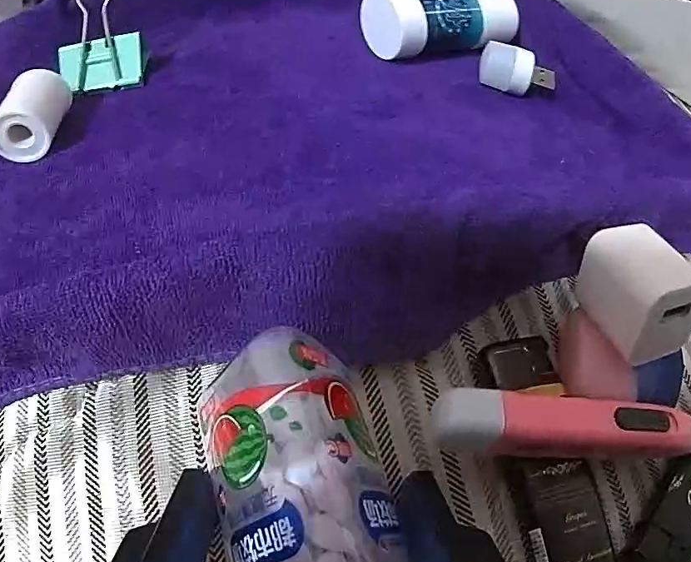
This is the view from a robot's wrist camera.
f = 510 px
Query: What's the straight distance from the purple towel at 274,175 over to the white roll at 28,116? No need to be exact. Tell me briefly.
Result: That's roughly 10 cm.
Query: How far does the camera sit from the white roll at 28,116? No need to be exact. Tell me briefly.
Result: Depth: 16 cm.
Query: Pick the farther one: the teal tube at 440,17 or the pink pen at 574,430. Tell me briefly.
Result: Looks like the teal tube.
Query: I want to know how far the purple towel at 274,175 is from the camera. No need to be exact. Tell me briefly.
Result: Approximately 18 cm.
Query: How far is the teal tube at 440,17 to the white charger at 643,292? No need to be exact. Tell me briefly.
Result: About 16 cm.
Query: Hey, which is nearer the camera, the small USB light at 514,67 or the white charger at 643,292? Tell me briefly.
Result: Looks like the white charger.
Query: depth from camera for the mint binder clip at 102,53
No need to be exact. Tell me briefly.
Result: Depth: 20 cm.
